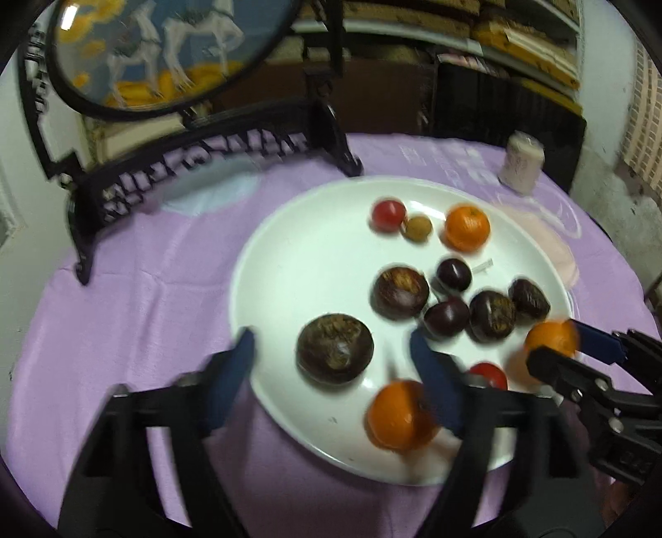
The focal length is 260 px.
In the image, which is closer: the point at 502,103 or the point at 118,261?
the point at 118,261

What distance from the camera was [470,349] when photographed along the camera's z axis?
5.87 inches

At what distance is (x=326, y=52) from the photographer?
2.407 ft

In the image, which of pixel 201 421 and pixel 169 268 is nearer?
pixel 201 421

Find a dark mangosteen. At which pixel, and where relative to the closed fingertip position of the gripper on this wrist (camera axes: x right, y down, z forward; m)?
(335, 348), offset (0.002, 0.009, -0.004)

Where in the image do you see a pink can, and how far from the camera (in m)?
(519,161), 0.284 m

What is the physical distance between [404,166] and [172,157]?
31.8 cm

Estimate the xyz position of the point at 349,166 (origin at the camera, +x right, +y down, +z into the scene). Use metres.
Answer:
(0.024, -0.125, 0.314)

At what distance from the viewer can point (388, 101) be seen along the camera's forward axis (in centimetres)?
82.4

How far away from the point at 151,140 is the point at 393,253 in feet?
0.99

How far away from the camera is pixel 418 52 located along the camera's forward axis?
0.74 metres

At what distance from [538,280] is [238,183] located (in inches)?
14.22

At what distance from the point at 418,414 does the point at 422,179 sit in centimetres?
30.4

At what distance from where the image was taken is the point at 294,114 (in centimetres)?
29.2

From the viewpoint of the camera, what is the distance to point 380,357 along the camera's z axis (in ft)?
0.49

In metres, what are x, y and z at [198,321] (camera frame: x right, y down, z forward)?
(-0.101, 0.045, 0.171)

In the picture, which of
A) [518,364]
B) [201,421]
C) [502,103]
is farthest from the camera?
[502,103]

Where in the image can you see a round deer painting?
(174, 49)

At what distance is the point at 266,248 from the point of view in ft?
0.60

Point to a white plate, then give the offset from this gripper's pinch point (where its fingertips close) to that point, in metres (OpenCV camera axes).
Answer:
(307, 257), offset (-0.019, -0.039, 0.072)

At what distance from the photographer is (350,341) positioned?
12.9 centimetres
